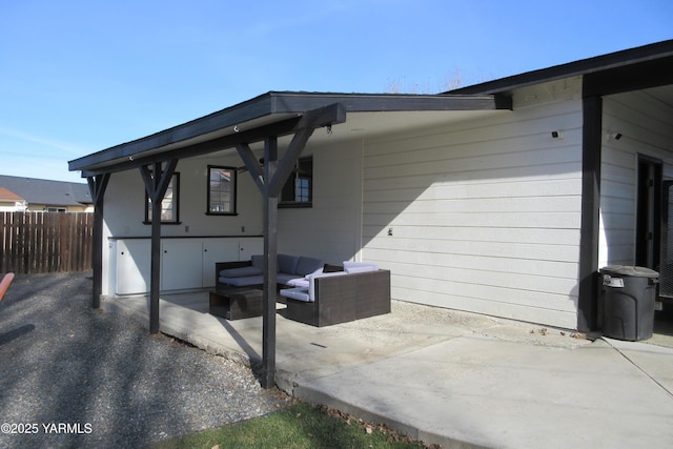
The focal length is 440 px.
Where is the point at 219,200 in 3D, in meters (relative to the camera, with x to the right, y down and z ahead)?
(-2.63, -0.54, 9.84)

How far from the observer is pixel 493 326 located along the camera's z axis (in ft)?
18.5

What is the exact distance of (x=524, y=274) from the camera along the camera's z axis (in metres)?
5.57

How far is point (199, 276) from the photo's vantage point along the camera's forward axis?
893 centimetres

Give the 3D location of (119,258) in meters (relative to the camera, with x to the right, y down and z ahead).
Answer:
(-3.98, 0.62, 8.04)

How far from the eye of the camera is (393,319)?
244 inches

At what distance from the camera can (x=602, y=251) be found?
5.20 meters

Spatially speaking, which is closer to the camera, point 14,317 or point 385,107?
point 385,107

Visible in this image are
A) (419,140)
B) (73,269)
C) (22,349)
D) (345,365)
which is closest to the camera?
(345,365)

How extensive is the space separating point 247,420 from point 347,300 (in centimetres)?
284

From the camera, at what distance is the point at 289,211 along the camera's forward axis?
9.45 m

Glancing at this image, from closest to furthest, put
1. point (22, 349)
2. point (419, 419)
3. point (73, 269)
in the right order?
point (419, 419), point (22, 349), point (73, 269)

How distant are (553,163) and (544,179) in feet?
0.70

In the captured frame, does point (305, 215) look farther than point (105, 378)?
Yes

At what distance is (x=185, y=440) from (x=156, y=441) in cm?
23

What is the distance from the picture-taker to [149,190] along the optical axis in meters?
6.11

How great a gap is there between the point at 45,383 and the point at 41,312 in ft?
12.5

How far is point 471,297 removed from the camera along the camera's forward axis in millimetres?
6152

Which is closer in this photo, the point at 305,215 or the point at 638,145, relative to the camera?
the point at 638,145

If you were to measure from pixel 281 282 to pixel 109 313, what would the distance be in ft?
9.75

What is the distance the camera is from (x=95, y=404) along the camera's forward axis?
12.4 feet

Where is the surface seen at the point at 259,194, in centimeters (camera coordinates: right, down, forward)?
(-182, -72, 1034)

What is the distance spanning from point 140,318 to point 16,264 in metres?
7.51
